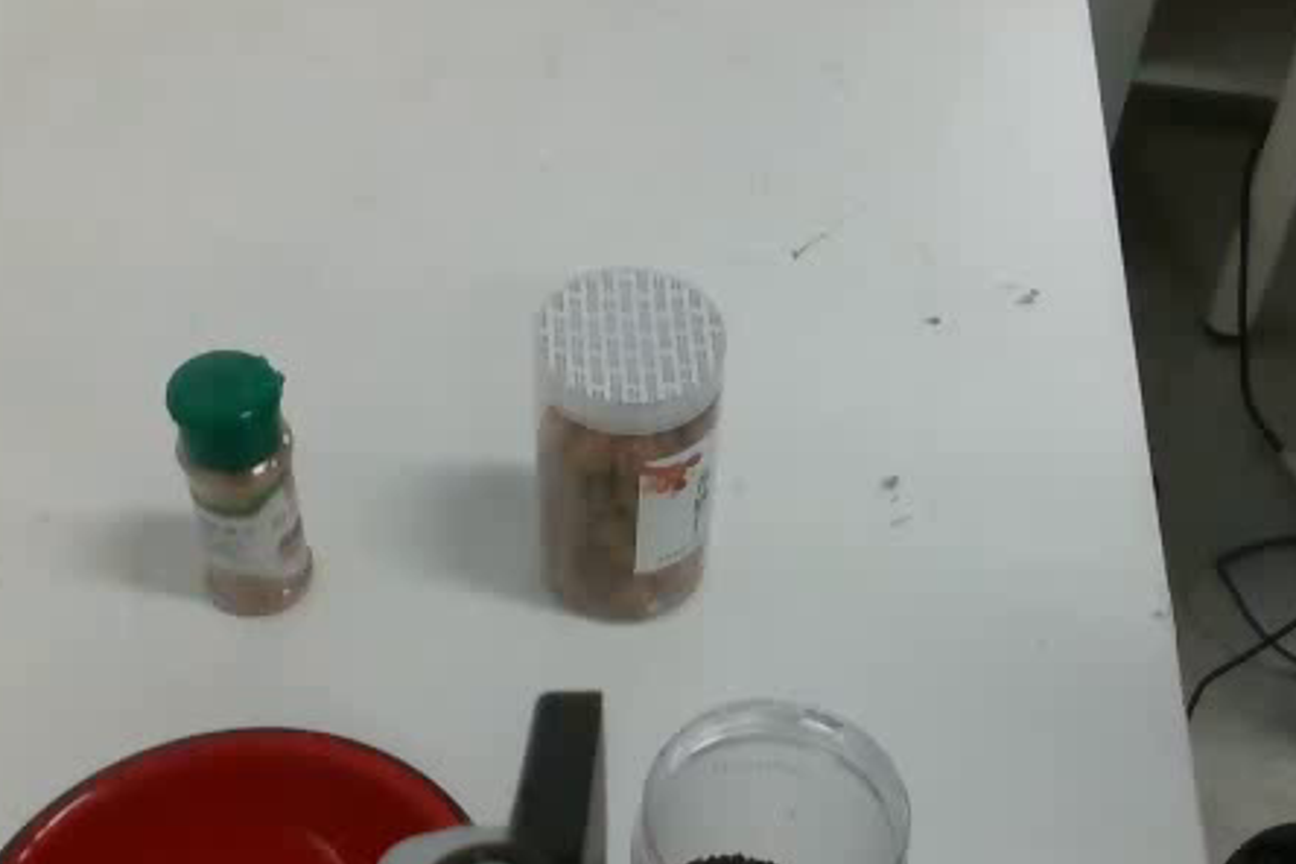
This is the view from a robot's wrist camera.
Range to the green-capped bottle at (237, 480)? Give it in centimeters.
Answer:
58.9 cm
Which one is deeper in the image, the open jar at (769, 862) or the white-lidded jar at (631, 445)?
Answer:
The white-lidded jar
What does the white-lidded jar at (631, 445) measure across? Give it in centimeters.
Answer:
6.2 cm
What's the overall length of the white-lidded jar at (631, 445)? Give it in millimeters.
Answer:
131 mm
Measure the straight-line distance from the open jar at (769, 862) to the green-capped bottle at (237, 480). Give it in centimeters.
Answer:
26.8 cm
